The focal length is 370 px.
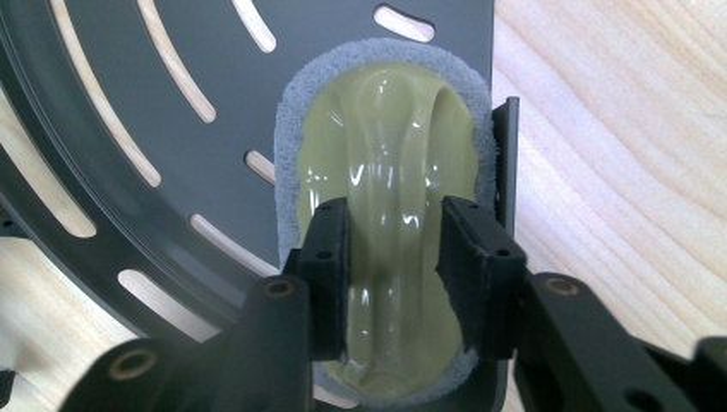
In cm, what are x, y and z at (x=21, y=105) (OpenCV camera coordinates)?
(-15.4, -4.5, 16.7)

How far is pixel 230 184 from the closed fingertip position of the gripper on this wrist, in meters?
0.09

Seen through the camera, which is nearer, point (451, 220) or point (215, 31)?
point (451, 220)

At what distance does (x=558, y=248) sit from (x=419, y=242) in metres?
0.09

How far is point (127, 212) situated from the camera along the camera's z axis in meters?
0.17

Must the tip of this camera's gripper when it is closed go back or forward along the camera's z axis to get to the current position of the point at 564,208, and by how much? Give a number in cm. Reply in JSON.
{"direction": "forward", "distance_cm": 4.1}

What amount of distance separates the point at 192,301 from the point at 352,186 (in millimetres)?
123

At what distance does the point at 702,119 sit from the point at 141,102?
233 millimetres

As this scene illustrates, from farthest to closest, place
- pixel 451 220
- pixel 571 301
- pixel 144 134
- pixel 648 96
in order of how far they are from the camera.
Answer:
pixel 144 134
pixel 648 96
pixel 451 220
pixel 571 301

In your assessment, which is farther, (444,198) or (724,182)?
(724,182)

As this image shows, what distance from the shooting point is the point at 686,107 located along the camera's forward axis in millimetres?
143

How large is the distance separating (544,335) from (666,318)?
5.31 inches

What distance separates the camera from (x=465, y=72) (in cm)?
11.9

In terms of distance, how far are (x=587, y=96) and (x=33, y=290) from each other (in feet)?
0.91

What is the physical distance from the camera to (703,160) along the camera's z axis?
0.474 ft

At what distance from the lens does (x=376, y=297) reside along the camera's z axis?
3.84 inches

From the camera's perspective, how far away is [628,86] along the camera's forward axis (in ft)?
0.47

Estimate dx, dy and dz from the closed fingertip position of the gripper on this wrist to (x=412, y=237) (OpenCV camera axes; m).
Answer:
(0.004, 0.002, -0.017)

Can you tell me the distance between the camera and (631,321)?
0.16 m

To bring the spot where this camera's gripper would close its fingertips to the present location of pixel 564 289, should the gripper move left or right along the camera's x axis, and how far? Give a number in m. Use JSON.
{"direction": "right", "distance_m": 0.029}

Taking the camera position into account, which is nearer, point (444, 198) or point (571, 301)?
point (571, 301)

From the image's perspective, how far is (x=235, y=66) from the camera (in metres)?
0.16

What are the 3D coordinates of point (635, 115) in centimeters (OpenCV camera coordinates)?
(10.7, -3.5, 14.5)

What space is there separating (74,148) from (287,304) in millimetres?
169

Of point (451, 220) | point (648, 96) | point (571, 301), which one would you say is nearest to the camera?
point (571, 301)

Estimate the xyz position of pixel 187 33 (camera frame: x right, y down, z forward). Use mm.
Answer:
(-76, -75, 162)

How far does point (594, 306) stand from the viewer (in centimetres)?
6.4
